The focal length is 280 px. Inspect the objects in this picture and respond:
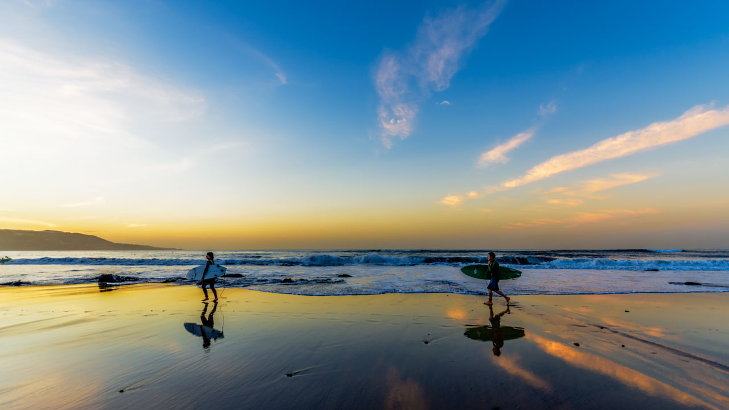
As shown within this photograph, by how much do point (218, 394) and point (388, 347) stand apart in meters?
3.60

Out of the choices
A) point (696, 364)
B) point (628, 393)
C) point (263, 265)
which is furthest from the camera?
point (263, 265)

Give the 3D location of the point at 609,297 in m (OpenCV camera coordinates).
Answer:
(11.69, 4.42, 13.45)

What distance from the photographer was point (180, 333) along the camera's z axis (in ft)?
25.4

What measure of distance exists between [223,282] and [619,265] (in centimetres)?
3952

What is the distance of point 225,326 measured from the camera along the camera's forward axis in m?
8.52

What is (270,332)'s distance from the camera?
7793mm

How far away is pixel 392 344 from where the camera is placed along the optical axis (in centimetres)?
679

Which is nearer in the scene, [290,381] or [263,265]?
[290,381]

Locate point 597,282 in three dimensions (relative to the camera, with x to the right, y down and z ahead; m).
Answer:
(15.53, 5.14, 18.73)

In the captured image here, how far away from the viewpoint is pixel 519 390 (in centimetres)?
452

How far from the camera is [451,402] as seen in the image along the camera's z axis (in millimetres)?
4137

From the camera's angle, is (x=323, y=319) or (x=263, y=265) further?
(x=263, y=265)

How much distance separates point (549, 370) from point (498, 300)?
812cm

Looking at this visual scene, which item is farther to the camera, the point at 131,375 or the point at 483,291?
the point at 483,291

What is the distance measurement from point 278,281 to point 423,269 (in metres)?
14.7

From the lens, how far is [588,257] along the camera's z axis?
50188 mm

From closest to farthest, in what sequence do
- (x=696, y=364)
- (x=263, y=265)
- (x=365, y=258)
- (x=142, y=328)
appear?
1. (x=696, y=364)
2. (x=142, y=328)
3. (x=263, y=265)
4. (x=365, y=258)

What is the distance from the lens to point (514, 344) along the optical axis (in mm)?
6824

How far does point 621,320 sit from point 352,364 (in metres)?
9.34

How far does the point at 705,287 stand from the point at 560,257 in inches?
1401

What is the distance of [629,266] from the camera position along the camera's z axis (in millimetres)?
30109

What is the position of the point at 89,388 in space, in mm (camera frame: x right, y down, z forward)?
(-4610, 3065, 4711)
